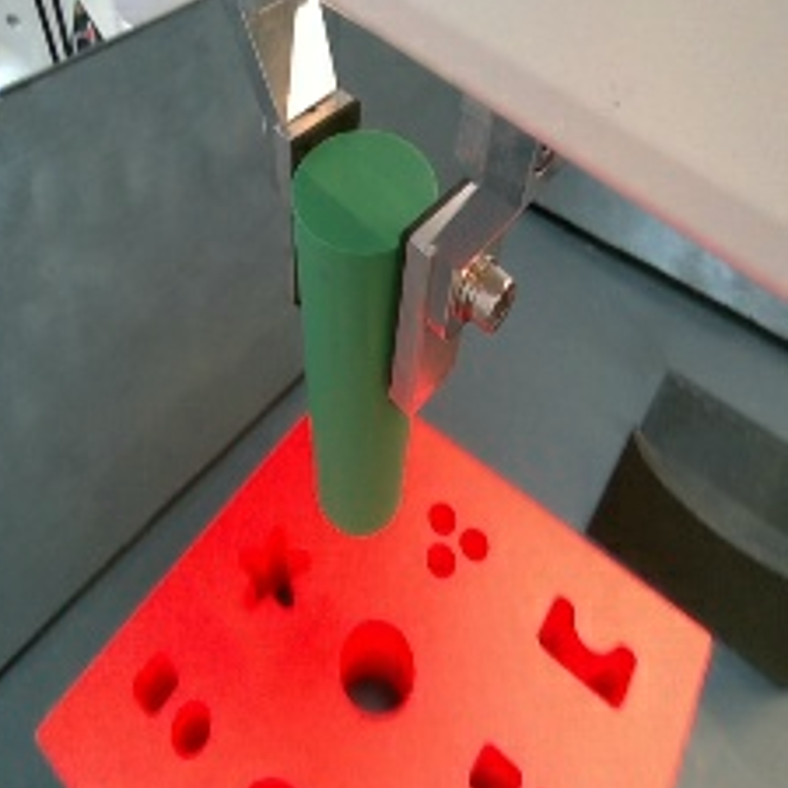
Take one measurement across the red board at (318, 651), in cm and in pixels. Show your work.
Real size ≈ 29.1 cm
Endpoints: (106, 651), (709, 651)
Size in pixels = 709 − 106 = 603 px
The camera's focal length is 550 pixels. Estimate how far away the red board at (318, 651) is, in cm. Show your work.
Distance = focal length × real size / size in pixels = 550 × 29.1 / 603 = 26.5 cm
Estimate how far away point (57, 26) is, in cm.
46.4
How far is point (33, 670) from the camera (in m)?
0.313
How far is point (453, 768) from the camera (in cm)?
23.7
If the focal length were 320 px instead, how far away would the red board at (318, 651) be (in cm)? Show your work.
Distance = focal length × real size / size in pixels = 320 × 29.1 / 603 = 15.4 cm
